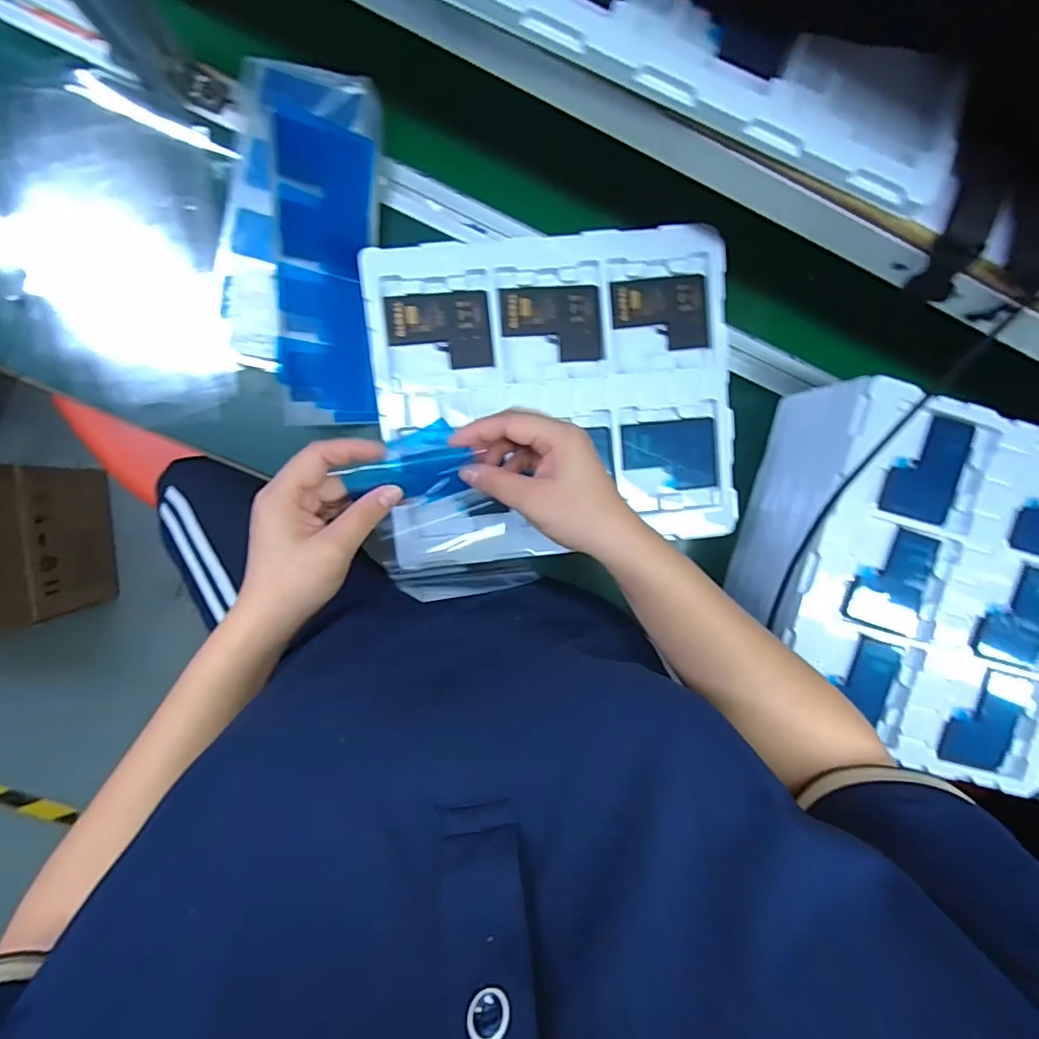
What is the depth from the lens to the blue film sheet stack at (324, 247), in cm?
49.0
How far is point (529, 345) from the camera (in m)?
0.471
